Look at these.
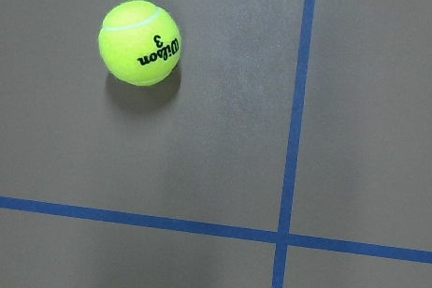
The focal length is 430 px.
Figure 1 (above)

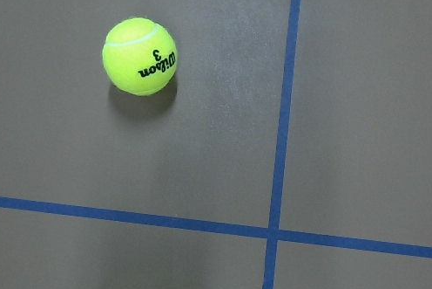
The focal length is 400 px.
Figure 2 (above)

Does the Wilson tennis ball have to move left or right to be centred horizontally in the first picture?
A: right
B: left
A
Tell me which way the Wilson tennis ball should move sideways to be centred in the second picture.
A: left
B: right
B
